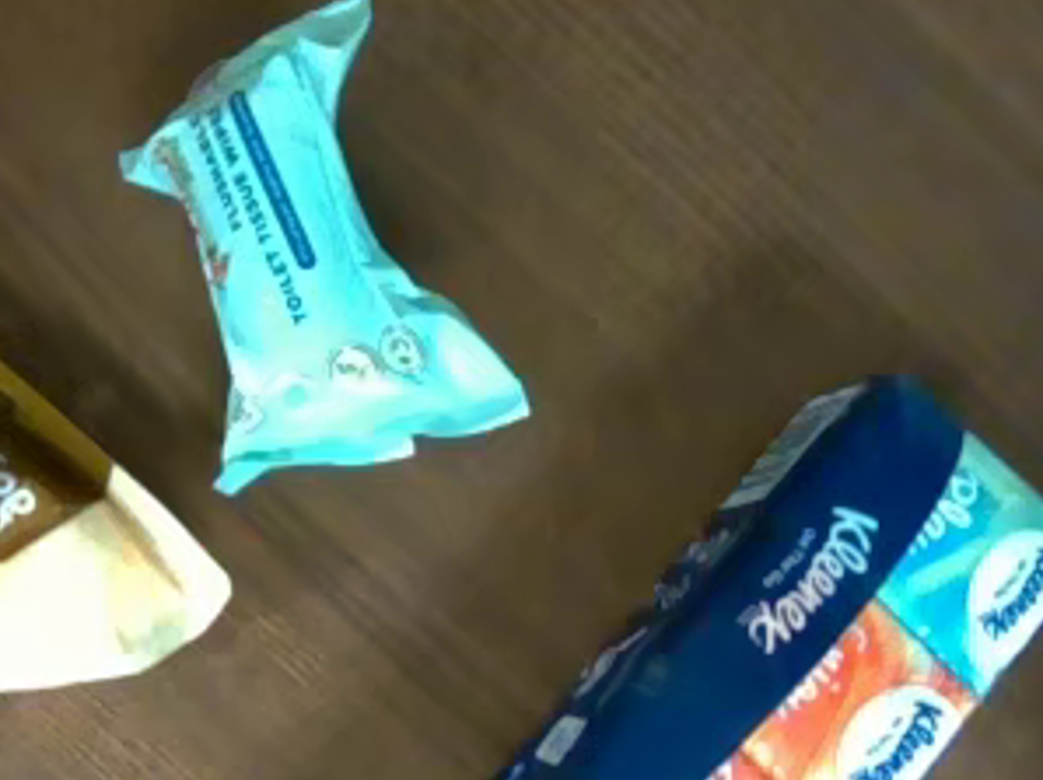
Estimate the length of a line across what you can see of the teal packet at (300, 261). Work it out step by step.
True span ≈ 11.0 cm
Opposite edges: (223, 64), (379, 461)
Span in the image = √((379 − 223)² + (461 − 64)²) = 427 px
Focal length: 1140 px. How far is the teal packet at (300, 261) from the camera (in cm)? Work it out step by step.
Depth = focal length × true span / span in the image = 1140 × 11.0 / 427 = 29.4 cm
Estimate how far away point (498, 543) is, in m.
0.33
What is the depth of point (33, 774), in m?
0.31
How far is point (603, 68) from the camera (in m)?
0.35
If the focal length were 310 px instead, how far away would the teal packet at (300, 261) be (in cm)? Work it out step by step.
Depth = focal length × true span / span in the image = 310 × 11.0 / 427 = 8.0 cm
